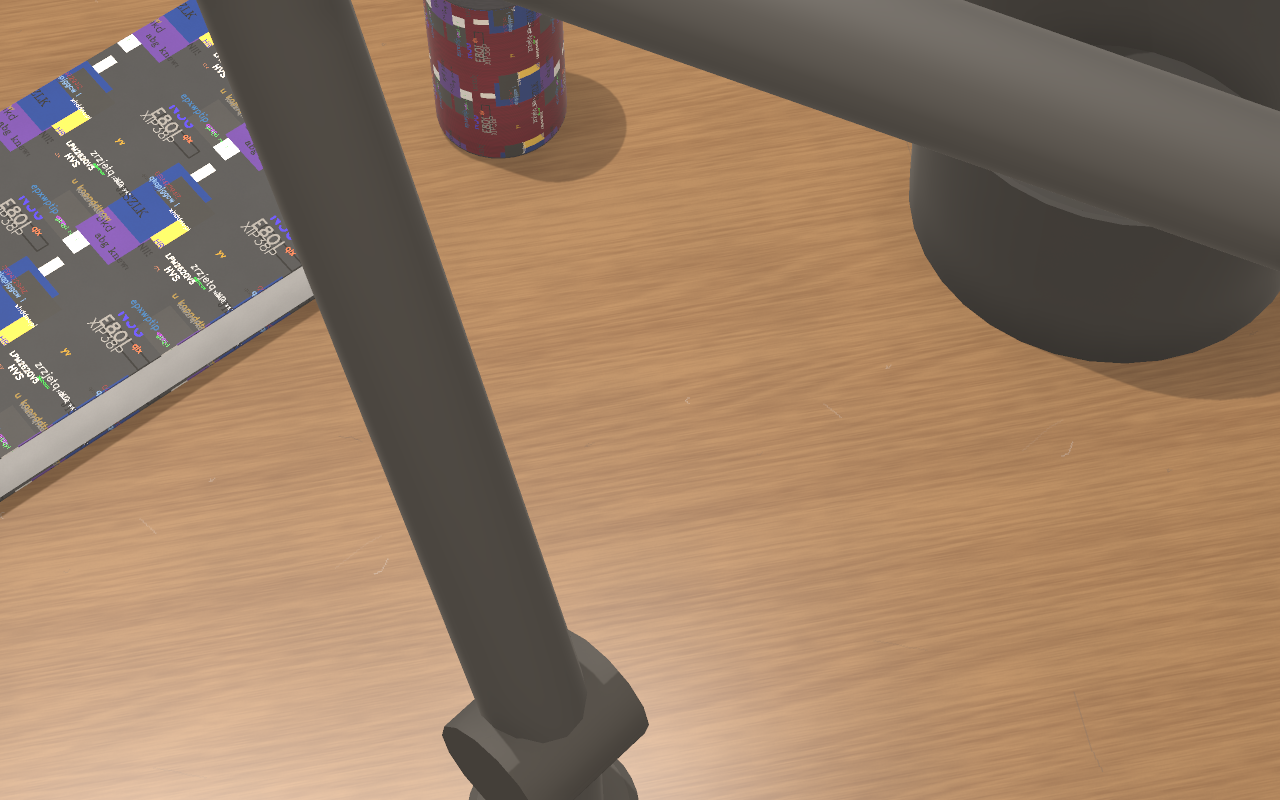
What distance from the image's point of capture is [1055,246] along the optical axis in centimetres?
122.8

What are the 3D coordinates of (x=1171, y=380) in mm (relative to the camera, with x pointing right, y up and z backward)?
(251, 9, -1292)

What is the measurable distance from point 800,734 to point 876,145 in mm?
326

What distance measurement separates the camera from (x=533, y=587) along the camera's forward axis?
3.253 ft

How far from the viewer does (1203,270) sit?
123.4 cm

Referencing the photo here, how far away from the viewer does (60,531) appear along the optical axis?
4.117 ft

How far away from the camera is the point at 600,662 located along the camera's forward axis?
1061mm

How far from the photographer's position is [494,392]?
1292 mm

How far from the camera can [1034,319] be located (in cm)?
128.3

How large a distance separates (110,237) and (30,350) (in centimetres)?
7.1

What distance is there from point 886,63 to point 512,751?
393 millimetres

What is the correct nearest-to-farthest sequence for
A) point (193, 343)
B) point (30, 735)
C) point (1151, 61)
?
point (30, 735)
point (193, 343)
point (1151, 61)

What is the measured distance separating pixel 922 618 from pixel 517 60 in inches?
12.86

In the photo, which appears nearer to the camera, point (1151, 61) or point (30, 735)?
point (30, 735)

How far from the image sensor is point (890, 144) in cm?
136.7

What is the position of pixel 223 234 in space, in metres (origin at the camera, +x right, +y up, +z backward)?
(-0.199, 0.079, -1.304)

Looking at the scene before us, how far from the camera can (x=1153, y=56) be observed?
139.0cm

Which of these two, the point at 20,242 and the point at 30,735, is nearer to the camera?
the point at 30,735

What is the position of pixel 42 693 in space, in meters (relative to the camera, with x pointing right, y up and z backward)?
(-0.265, -0.130, -1.211)

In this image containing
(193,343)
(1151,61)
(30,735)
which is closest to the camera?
(30,735)

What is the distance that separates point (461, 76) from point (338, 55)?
512 mm

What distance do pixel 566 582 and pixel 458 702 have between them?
0.249 feet
